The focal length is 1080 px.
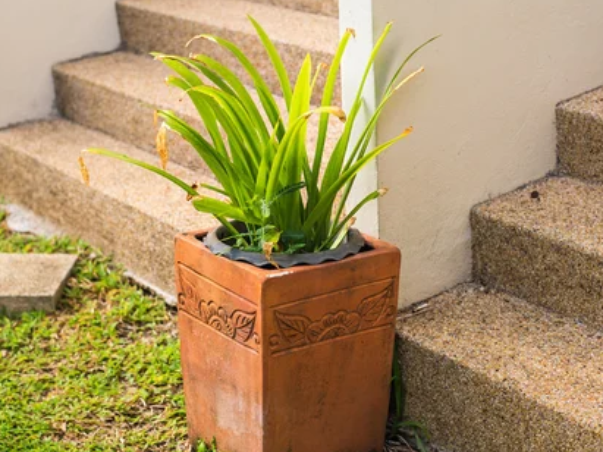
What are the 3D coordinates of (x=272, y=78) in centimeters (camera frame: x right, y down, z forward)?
(-9, -47, 344)

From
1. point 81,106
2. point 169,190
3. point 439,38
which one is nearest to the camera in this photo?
point 439,38

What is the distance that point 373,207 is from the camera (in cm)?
247

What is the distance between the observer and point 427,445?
2473 millimetres

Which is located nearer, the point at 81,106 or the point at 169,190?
the point at 169,190

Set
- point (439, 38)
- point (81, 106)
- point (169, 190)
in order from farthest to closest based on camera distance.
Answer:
point (81, 106) > point (169, 190) > point (439, 38)

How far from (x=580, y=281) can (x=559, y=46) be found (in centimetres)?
62

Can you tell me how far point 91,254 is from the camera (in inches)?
135

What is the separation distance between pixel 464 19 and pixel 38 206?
185 centimetres

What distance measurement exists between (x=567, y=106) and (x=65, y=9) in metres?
2.05

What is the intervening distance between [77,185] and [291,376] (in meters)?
1.51

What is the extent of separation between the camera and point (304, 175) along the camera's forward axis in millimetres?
2291

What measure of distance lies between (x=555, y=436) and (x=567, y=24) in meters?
1.07

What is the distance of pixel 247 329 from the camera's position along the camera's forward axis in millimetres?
2177

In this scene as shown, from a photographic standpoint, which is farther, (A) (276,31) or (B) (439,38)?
(A) (276,31)

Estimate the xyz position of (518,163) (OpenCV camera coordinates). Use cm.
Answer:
(54, -16, 270)

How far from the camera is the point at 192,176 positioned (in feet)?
10.9

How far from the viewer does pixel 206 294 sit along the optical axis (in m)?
2.27

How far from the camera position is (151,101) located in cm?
352

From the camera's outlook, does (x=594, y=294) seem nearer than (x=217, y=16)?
Yes

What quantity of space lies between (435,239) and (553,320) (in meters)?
0.34

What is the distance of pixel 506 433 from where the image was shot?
225cm

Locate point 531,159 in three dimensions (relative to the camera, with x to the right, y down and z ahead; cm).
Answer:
(58, -17, 273)
